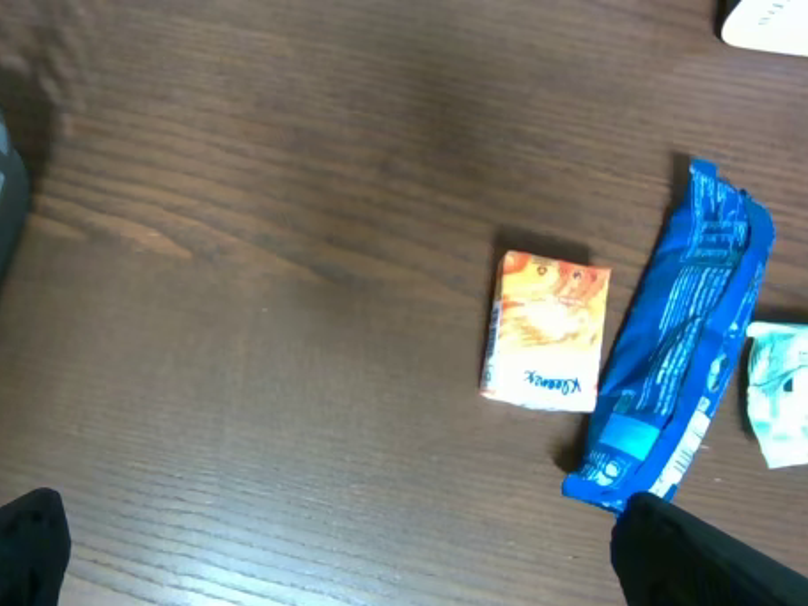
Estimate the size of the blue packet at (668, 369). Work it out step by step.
Physical size: about 17.8 cm
Edge pixels: (609, 508), (744, 192)
Size in the image = sqrt((744 - 609)^2 + (508 - 192)^2) = 344 px
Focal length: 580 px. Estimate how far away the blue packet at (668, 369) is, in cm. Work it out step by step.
Depth = focal length * physical size / size in the image = 580 * 17.8 / 344 = 30.0 cm
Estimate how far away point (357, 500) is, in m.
0.305
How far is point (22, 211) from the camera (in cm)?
31.8
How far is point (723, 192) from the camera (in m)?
0.301
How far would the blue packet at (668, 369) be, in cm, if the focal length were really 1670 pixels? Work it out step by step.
Depth = focal length * physical size / size in the image = 1670 * 17.8 / 344 = 86.4 cm
